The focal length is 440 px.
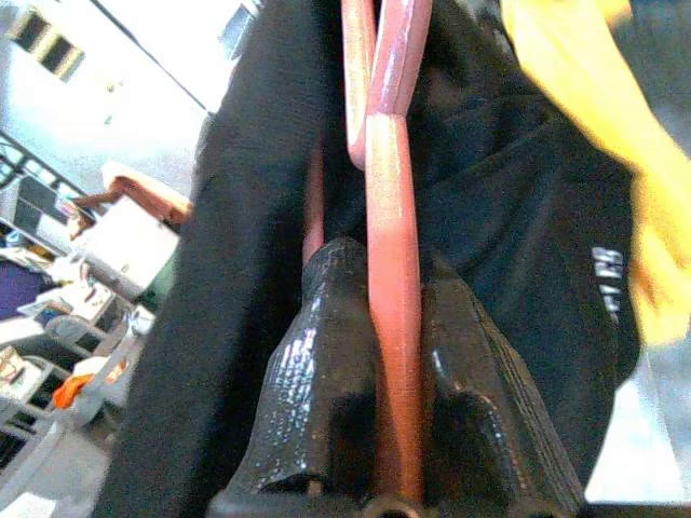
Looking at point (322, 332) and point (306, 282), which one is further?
point (306, 282)

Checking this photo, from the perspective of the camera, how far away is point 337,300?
0.228 feet

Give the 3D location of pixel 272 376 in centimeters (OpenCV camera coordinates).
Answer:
(-1.1, 1.8, 6.3)

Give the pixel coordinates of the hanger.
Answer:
[392,270]

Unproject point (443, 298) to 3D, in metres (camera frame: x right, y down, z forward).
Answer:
(0.016, 0.007, 0.070)

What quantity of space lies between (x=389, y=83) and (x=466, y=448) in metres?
0.067

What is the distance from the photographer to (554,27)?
20.40 inches

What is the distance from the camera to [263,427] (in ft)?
0.190

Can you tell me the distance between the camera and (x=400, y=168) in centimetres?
8.4

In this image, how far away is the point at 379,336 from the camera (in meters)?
0.068

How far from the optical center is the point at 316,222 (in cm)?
10.2

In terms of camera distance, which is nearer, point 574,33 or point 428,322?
point 428,322

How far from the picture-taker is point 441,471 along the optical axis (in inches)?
2.38

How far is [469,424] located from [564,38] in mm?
594

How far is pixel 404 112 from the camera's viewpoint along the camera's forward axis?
0.092 meters

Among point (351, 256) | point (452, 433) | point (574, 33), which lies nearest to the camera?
point (452, 433)

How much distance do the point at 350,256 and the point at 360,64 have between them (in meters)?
0.047

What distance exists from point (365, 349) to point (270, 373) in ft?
0.048
